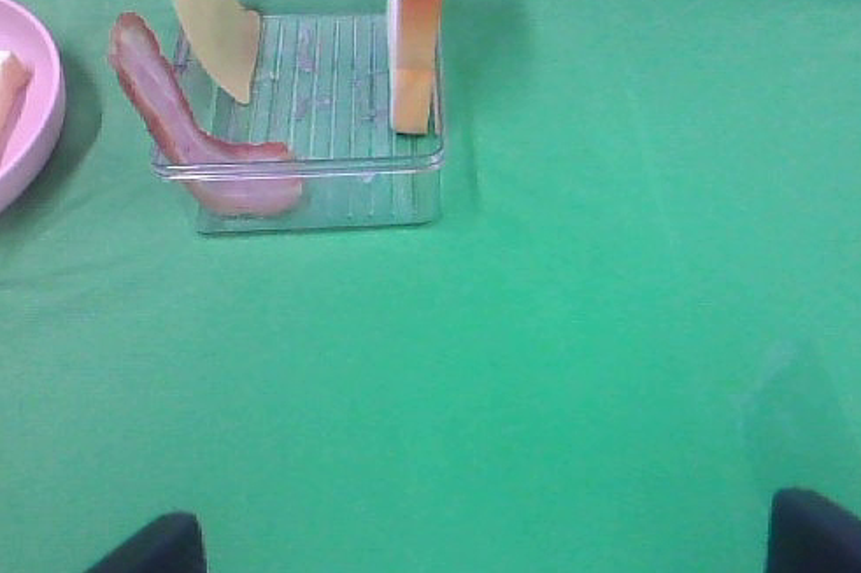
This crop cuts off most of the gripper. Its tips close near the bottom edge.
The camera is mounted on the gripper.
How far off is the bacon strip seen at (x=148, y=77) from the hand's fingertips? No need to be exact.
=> Approx. 13 inches
